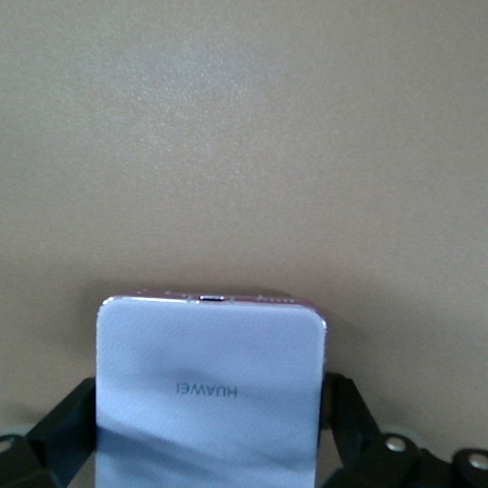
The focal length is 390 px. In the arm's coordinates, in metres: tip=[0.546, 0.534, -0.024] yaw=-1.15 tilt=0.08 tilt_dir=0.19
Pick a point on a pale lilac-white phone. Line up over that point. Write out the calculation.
Pale lilac-white phone: at (210, 402)
Going straight down, the gripper lands at: (222, 388)
Error right in the image: about -0.001 m
Error up in the image: about 0.012 m, ignoring height (the point only appears below the landing spot because of the viewpoint)
Image right, in the arm's axes = (cos(yaw), sin(yaw)) = (cos(-1.15), sin(-1.15)) = (0.408, -0.913)
Image up, in the arm's axes = (-sin(yaw), cos(yaw)) = (0.913, 0.408)
Move = error right * image right + error up * image up = -0.001 * (0.408, -0.913) + 0.012 * (0.913, 0.408) = (0.011, 0.006) m
New position = tip + move = (0.546, 0.534) + (0.011, 0.006) = (0.557, 0.540) m
Distance to move = sqrt(0.011^2 + 0.006^2) = 0.013 m
Lined up before moving (within 0.02 m)? 0.013 < 0.02, so yes
